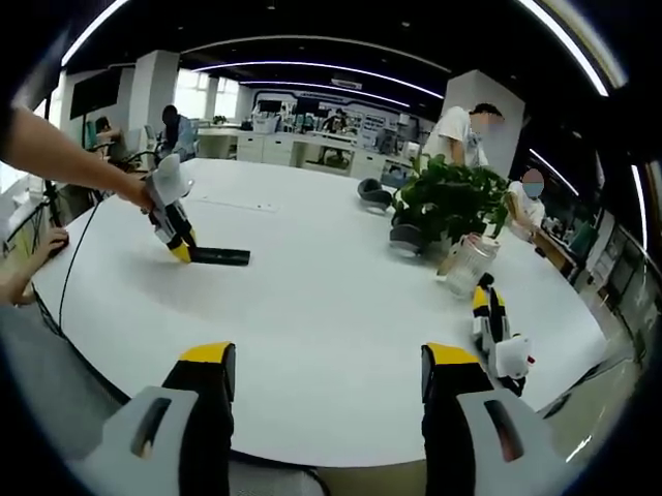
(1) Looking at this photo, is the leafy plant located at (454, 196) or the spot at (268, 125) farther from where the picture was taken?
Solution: The spot at (268, 125).
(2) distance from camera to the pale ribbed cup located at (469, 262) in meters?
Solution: About 0.40 meters.
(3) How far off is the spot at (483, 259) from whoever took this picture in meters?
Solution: About 0.37 meters.
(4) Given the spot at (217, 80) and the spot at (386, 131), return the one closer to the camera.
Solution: The spot at (386, 131).
